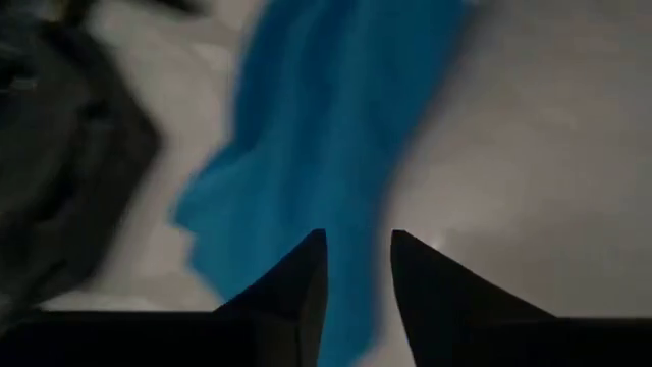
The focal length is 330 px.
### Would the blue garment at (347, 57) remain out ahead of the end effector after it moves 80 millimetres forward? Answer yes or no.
Yes

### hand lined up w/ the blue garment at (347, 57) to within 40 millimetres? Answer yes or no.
No

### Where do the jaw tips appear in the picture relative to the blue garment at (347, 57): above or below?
Below

